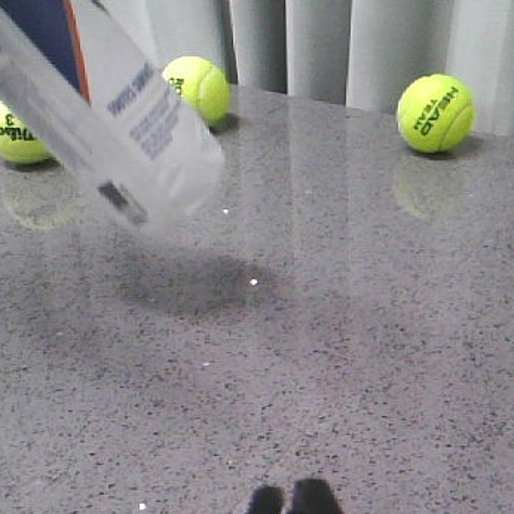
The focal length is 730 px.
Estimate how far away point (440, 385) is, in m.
0.402
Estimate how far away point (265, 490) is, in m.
0.111
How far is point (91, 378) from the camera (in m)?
0.415
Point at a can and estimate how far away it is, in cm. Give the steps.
Position in the image: (103, 125)
Edge pixels: (27, 126), (124, 32)
Span in pixels = √((124 - 27)² + (126 - 32)²) = 135 px
Real span ≈ 6.9 cm
Distance from the camera = focal length × real span / span in pixels = 730 × 6.9 / 135 = 37.3 cm
